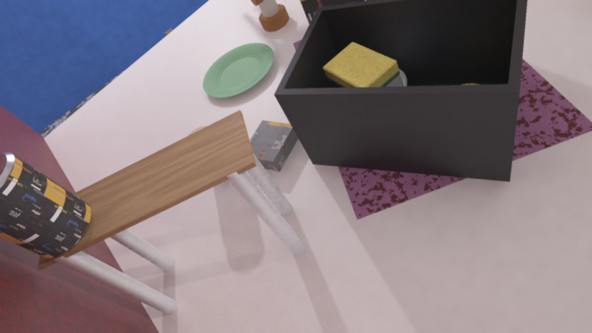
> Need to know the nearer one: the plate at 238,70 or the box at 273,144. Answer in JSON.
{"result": "box"}
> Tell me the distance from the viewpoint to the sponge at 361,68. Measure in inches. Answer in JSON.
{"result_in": 21.3}
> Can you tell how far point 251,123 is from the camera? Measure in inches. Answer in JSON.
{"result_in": 31.1}
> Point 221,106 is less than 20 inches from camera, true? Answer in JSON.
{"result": false}
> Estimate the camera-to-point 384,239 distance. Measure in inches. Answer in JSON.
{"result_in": 21.0}
